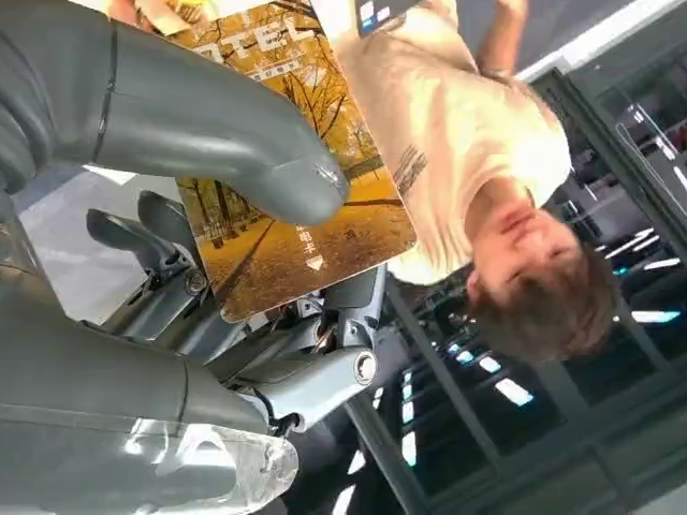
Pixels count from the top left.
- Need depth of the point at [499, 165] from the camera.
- 0.85 metres
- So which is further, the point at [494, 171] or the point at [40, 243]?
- The point at [40, 243]
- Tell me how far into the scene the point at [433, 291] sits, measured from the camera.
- 3.63 metres
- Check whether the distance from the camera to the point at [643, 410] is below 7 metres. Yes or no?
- Yes
